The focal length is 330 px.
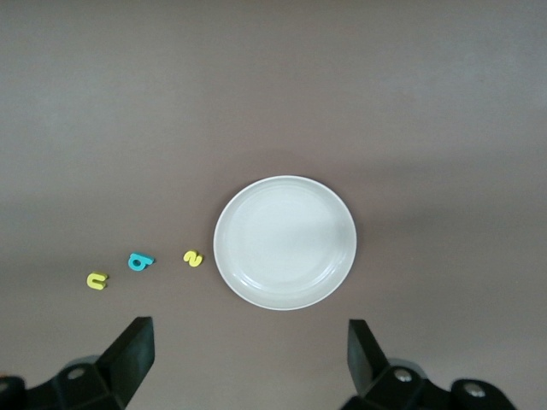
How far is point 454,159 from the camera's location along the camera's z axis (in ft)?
1.526

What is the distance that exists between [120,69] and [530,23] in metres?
0.534

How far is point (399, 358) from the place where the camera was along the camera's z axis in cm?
53.5

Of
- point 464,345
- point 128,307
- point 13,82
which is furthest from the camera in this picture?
point 464,345

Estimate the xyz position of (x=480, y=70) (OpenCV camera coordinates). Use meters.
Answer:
(0.275, -0.182, 0.439)

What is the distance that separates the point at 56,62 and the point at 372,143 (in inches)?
16.61

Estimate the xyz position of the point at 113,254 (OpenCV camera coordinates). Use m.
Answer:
(-0.234, 0.069, 0.475)

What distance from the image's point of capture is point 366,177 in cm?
46.5

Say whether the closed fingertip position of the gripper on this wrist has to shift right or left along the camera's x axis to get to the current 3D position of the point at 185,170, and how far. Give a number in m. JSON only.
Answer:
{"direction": "left", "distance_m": 0.113}

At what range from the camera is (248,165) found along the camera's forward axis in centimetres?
45.4

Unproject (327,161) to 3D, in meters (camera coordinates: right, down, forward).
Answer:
(0.072, -0.063, 0.458)

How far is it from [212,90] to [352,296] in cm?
36.0

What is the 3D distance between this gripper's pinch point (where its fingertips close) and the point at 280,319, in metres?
0.366

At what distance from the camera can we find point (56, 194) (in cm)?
45.1

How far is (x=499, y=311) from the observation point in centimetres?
52.3

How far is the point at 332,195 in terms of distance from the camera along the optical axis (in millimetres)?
447

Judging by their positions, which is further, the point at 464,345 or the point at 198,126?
the point at 464,345

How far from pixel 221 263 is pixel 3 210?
0.310 metres

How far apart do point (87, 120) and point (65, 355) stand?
0.364 metres

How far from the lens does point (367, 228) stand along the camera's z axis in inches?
19.01

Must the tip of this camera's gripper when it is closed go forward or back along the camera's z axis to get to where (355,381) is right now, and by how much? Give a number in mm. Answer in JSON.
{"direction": "back", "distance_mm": 29}

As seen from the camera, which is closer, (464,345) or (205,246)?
(205,246)

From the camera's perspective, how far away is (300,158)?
1.494 feet

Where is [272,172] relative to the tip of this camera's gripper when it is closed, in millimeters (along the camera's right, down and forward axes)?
(6, -107, 294)

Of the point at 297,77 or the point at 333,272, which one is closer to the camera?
the point at 297,77

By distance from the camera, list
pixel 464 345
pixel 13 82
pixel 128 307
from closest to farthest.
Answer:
pixel 13 82 → pixel 128 307 → pixel 464 345

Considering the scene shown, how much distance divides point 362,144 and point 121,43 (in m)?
0.338
